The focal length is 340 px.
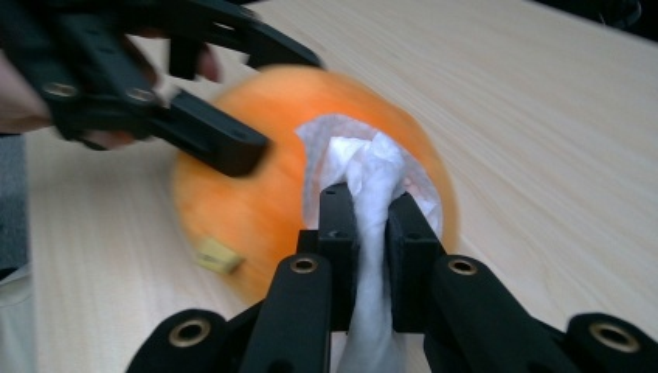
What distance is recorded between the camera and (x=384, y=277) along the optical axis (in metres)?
0.085

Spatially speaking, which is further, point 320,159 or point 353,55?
point 353,55

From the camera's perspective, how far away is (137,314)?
6.99 inches

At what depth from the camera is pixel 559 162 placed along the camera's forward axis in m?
0.248

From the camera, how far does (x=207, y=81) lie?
33.2 cm

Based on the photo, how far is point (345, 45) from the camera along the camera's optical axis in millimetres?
378

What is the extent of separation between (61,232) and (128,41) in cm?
13.5

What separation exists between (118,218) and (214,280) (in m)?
0.086

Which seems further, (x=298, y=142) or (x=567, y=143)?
(x=567, y=143)

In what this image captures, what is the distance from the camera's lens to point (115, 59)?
0.124m

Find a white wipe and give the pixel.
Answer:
(365, 176)

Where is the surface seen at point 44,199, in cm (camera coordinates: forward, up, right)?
(23.2, -0.9, -19.7)

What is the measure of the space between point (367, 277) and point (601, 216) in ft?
0.694

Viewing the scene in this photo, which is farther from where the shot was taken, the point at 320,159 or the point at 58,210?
the point at 58,210

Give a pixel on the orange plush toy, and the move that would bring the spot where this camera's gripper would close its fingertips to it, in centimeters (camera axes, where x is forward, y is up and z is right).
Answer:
(267,212), offset (-0.2, -0.2, -2.9)

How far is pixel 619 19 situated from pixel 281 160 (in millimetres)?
1796

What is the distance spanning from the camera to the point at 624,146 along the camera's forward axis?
25.8cm

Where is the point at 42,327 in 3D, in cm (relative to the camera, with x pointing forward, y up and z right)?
(17.4, -7.3, -14.9)

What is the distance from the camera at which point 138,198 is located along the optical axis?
0.762ft
